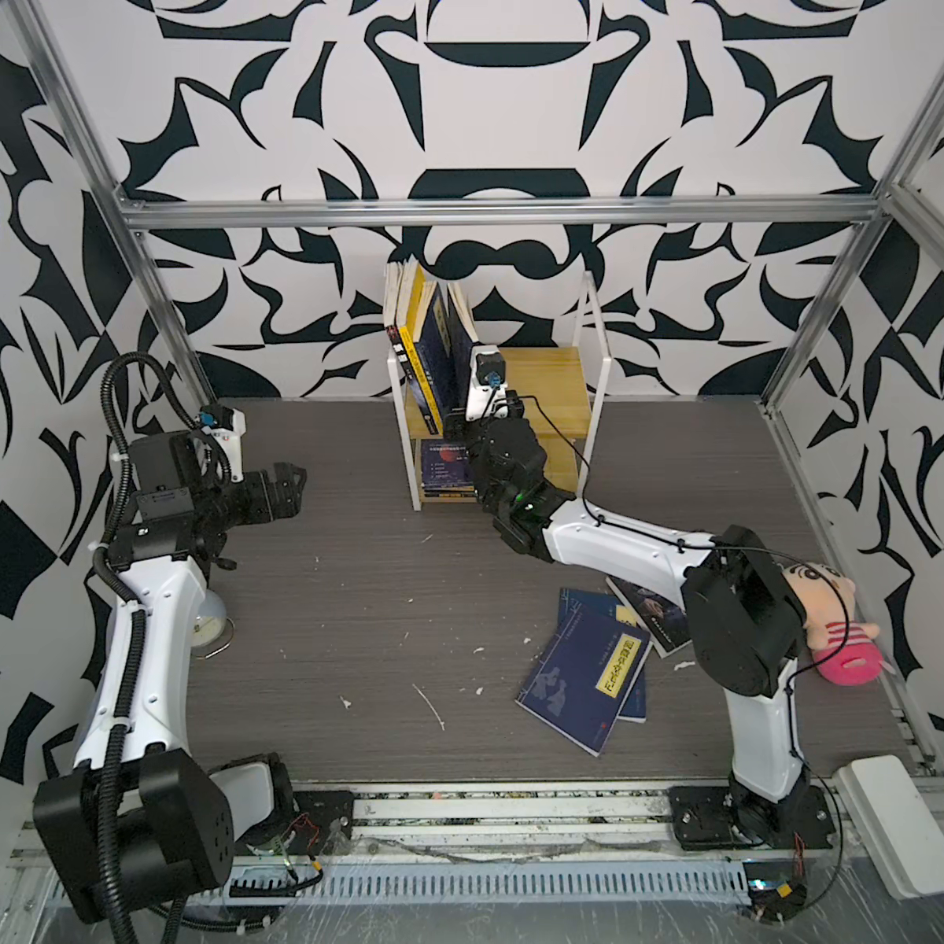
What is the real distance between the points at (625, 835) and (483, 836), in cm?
17.9
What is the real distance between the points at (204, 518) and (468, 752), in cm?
48.2
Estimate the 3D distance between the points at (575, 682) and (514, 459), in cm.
39.6
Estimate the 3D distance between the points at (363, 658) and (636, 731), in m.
0.408
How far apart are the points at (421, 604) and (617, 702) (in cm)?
32.5
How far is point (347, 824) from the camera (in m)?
0.746
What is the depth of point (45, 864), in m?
0.726
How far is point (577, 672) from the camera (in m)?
0.863
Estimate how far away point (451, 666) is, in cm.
88.8
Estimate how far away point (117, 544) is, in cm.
54.1
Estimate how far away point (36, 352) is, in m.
0.794
